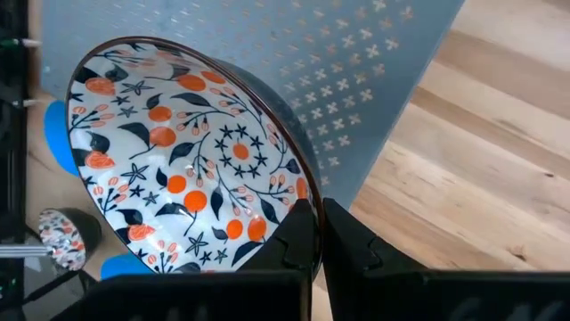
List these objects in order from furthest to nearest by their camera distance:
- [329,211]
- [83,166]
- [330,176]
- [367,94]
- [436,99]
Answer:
[436,99], [330,176], [367,94], [83,166], [329,211]

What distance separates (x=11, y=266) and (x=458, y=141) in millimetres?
983

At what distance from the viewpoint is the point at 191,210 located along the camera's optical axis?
6.16 inches

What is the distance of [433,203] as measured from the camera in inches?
12.08

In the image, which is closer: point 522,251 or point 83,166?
point 83,166

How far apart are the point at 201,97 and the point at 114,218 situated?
0.08 meters

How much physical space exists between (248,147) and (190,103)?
0.116ft

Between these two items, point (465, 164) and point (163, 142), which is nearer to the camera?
point (163, 142)

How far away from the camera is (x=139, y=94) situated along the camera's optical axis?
0.14 metres

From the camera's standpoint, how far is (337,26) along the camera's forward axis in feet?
0.56

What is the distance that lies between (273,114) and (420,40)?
11.3cm

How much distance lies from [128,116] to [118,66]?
29 mm

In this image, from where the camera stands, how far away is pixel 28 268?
704mm

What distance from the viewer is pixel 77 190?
539 mm

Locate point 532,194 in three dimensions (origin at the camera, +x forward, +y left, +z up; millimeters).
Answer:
(270, -229, -31)

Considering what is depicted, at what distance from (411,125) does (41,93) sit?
1.984ft

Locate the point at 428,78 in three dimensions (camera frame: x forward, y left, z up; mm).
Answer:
(276, -133, 81)

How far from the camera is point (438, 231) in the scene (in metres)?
0.31

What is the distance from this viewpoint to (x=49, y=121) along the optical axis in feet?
1.45

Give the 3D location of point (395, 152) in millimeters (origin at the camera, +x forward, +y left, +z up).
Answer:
(307, -112, 11)

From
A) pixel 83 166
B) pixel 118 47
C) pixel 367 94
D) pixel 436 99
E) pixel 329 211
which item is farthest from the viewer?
pixel 436 99

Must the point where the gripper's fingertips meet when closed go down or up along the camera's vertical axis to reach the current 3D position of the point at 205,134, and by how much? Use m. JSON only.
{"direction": "up", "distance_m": 0.033}

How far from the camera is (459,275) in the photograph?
1.38 inches

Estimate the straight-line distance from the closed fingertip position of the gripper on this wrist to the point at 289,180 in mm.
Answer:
28

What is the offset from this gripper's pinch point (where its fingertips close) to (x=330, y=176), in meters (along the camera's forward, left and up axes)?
(0.087, -0.017, 0.009)

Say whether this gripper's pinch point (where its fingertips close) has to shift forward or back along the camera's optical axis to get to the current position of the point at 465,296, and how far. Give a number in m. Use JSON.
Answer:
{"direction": "back", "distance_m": 0.074}

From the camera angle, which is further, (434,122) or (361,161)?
(434,122)
